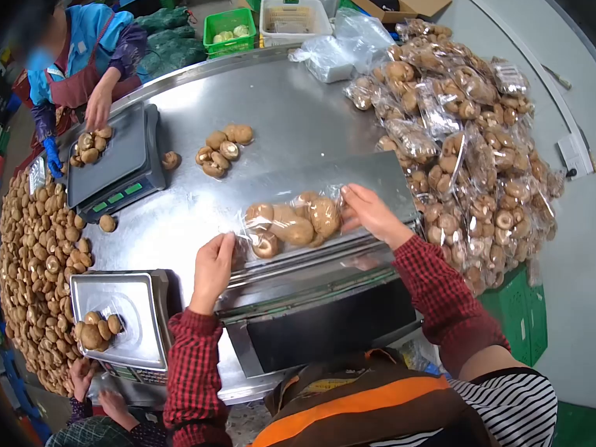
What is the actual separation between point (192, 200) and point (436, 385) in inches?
20.46

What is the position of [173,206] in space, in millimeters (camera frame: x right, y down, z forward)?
(-364, -47, 630)

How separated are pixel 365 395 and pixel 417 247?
0.248 m

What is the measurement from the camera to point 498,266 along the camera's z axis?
524 millimetres

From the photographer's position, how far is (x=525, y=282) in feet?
2.277

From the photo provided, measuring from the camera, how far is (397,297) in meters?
0.650

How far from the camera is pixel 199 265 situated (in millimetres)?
371

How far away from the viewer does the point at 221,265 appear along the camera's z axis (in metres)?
0.371

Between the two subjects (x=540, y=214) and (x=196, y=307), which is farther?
(x=540, y=214)

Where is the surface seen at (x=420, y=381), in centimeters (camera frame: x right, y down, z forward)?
(13.4, 18.3, 20.1)

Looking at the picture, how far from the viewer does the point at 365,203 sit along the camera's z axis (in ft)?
1.286

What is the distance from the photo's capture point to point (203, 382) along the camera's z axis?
29.7cm

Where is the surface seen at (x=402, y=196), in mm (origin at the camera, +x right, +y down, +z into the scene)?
(237, -62, 507)

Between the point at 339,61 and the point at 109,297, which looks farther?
the point at 339,61

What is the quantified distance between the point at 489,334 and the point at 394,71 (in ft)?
2.269

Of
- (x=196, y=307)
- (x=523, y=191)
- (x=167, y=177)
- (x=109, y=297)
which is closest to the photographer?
(x=196, y=307)

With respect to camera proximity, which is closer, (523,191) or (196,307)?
(196,307)

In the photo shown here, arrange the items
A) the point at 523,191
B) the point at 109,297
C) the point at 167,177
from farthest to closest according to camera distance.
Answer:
the point at 167,177
the point at 109,297
the point at 523,191

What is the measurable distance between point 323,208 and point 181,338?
1.033 ft

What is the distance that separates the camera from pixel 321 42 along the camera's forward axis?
702 mm

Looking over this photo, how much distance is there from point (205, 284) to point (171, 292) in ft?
1.007

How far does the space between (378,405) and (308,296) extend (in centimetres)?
29.0

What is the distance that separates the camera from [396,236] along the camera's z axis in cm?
38.8
